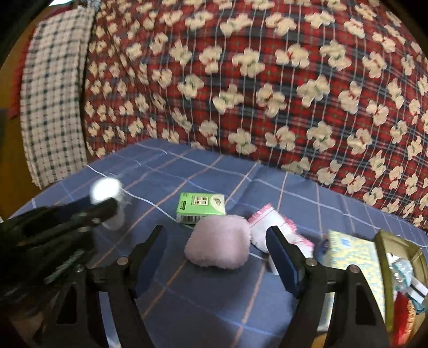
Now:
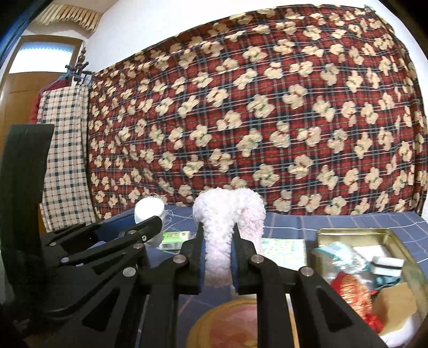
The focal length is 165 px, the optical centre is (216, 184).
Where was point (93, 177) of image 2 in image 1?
[87, 106]
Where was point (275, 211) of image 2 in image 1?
[316, 180]
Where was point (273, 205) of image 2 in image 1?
[316, 174]
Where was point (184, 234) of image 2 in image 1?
[219, 202]
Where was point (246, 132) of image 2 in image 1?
[313, 77]
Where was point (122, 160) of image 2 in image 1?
[126, 85]
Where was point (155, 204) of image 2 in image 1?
moved
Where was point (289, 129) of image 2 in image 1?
[360, 95]
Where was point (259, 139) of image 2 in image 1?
[327, 92]
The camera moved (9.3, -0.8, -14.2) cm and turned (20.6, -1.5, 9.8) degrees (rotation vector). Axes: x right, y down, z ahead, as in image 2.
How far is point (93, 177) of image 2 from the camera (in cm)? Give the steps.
Same point in image 1: (87, 106)
Lens distortion: too large to triangulate
Depth ~ 79.6 cm
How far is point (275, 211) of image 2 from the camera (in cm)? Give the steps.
Same point in image 1: (316, 180)
Lens distortion: too large to triangulate
Depth ~ 50.8 cm
